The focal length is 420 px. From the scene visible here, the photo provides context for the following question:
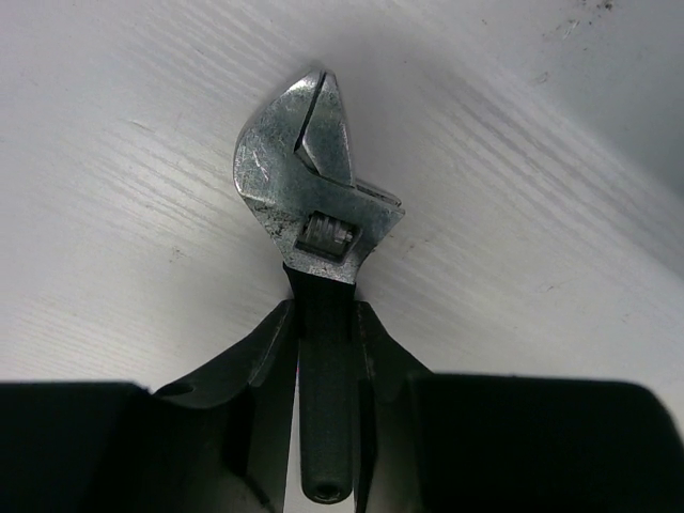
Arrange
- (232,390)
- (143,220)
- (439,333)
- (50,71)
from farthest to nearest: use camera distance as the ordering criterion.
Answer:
(439,333) → (143,220) → (50,71) → (232,390)

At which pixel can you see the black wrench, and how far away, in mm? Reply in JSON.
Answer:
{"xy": [310, 192], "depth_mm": 119}

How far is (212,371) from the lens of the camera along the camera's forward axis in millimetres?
83

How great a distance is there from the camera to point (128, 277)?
5.55 inches

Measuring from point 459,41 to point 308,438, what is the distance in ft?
0.498

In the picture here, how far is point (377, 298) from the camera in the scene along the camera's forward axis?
0.485ft

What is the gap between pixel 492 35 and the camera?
0.354 ft

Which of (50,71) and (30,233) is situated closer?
(50,71)

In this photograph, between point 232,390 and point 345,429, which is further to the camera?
point 345,429

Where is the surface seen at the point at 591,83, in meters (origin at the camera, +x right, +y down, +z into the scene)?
(0.070, -0.050, 0.114)

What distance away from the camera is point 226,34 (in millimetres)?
106

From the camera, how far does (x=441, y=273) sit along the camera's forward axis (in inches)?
5.63

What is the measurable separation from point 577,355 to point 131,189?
17.2cm

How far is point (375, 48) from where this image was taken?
10.9 centimetres

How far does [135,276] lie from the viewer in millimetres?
141

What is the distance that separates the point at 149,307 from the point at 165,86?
0.075m

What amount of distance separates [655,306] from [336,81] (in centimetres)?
14.1

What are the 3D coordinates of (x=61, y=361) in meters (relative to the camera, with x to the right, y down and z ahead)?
(-0.106, 0.038, 0.159)
